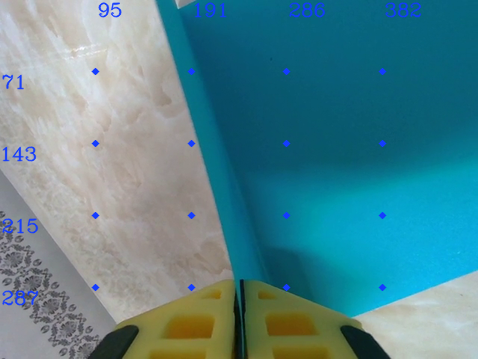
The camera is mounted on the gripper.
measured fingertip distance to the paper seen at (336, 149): 0.06 m
